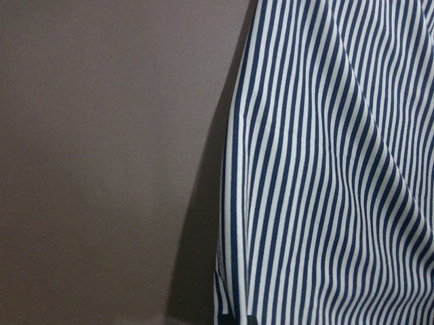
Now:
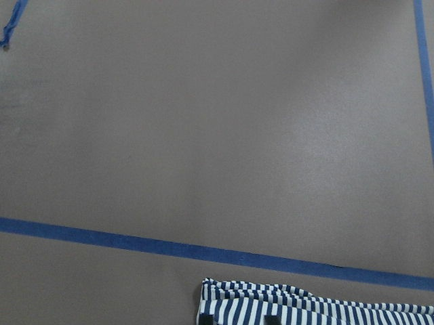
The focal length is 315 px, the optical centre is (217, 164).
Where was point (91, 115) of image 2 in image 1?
out of view
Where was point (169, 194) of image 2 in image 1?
out of view
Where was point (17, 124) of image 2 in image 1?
out of view
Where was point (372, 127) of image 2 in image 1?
out of view
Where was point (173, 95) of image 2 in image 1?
out of view
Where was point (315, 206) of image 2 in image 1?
out of view
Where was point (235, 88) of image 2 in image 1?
out of view
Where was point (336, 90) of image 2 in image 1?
out of view
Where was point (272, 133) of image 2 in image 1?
out of view
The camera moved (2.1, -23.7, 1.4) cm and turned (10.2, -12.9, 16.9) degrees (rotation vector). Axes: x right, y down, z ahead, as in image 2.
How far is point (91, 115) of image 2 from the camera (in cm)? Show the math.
Same point in image 1: out of view, so can't triangulate
Depth by eye ~ 26.3 cm
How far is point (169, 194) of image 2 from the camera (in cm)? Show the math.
Same point in image 1: out of view, so can't triangulate
Depth by eye ~ 24.5 cm
